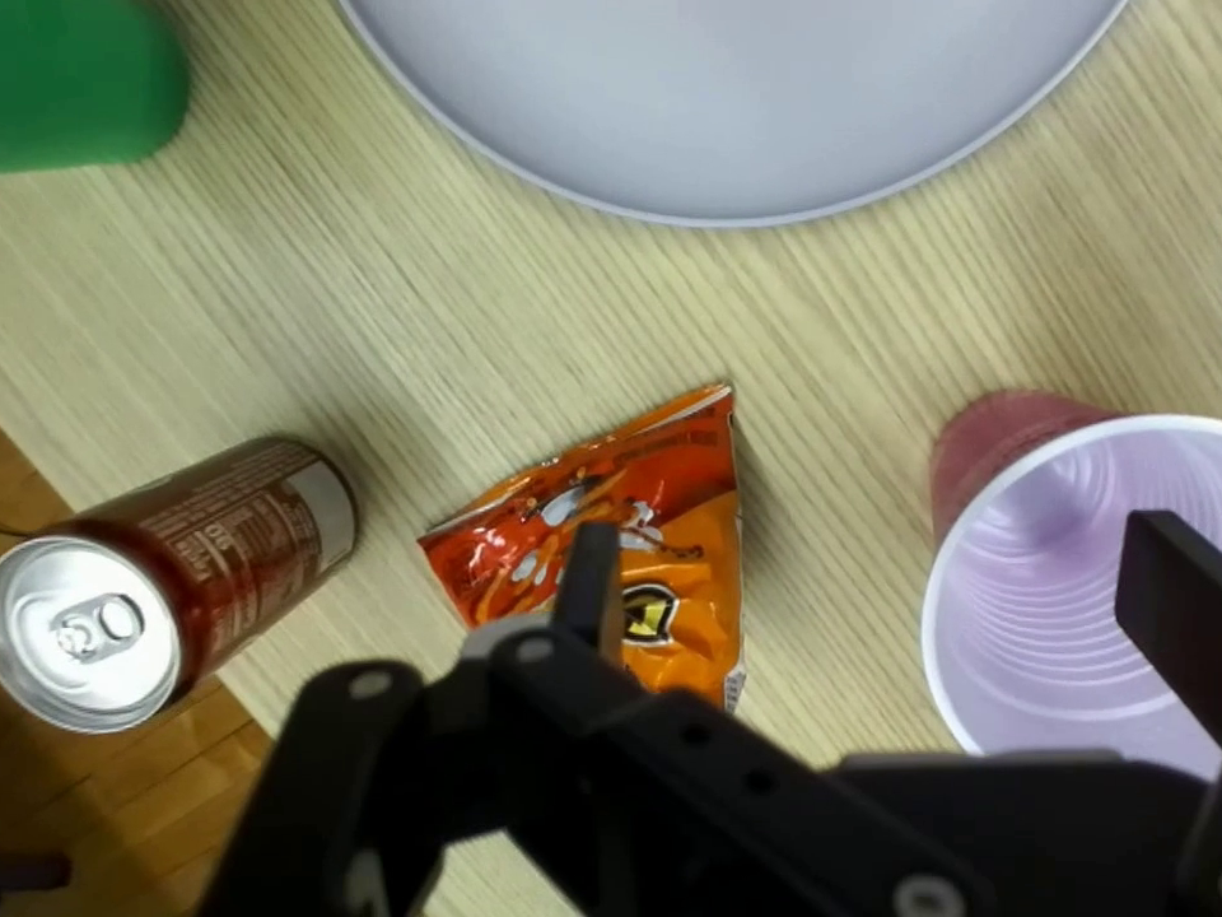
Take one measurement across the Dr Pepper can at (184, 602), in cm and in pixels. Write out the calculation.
True span: about 5.2 cm
Opposite edges: (123, 496), (220, 663)
Apparent span = sqrt((220 - 123)^2 + (663 - 496)^2) = 193 px
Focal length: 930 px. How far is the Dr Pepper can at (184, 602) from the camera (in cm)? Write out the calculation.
Distance = focal length * true span / apparent span = 930 * 5.2 / 193 = 25.1 cm
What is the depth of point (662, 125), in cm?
28.7
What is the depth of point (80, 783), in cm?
126.7
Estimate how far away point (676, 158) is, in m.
0.287
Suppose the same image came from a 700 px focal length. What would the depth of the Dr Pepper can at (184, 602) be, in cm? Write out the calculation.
Distance = focal length * true span / apparent span = 700 * 5.2 / 193 = 18.9 cm
